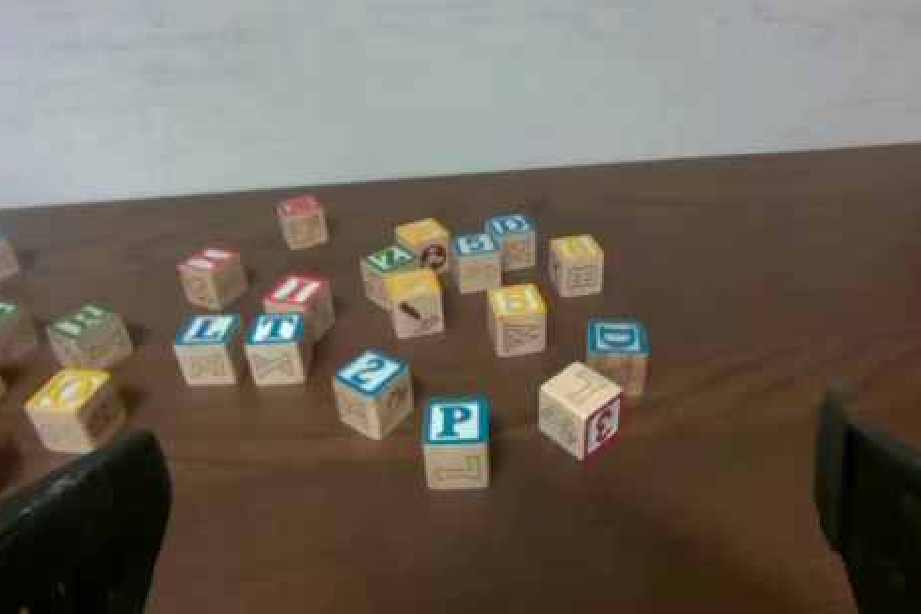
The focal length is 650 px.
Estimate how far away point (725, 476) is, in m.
0.304
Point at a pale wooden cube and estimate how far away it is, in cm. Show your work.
Location: (371, 385)
Opposite edges: (341, 420), (406, 365)
Apparent span = √((406 - 341)² + (420 - 365)²) = 85 px
Actual span ≈ 4.6 cm
Depth = focal length × actual span / apparent span = 650 × 4.6 / 85 = 35.2 cm
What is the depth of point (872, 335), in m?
0.389
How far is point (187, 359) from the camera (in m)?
0.361
